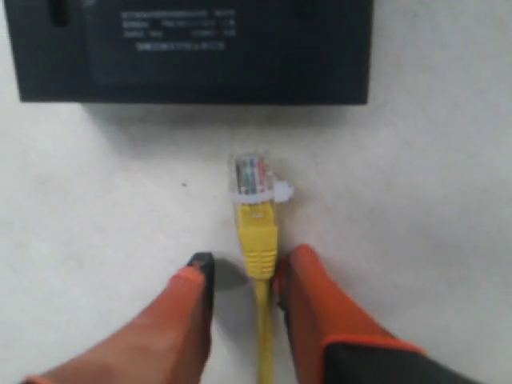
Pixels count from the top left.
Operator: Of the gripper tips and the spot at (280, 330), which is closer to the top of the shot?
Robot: the gripper tips
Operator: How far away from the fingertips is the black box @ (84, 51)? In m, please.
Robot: 0.077
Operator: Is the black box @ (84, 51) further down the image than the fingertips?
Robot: no
